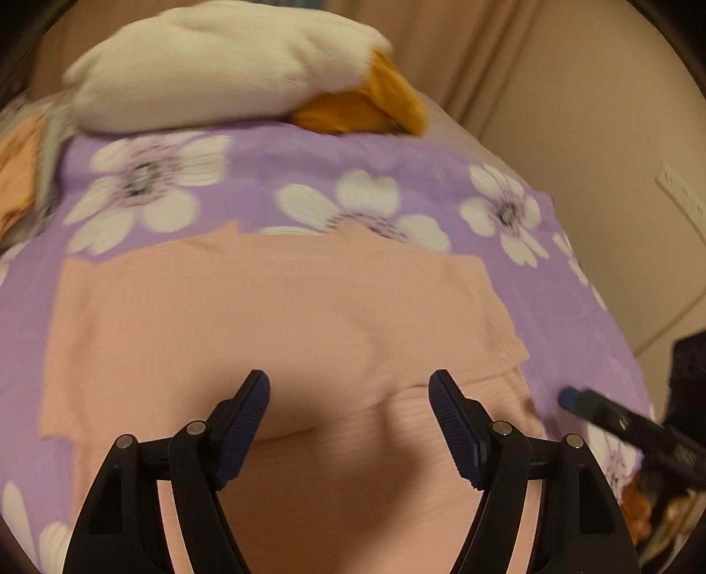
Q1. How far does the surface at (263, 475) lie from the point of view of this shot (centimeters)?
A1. 13.0 cm

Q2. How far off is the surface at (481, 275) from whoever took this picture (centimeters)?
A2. 28.9 cm

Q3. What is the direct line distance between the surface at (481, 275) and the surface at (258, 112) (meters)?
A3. 0.355 m

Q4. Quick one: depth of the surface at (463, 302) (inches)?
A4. 10.5 in

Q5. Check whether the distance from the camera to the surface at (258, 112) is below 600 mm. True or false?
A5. true

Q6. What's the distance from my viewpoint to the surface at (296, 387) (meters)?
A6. 0.172 m

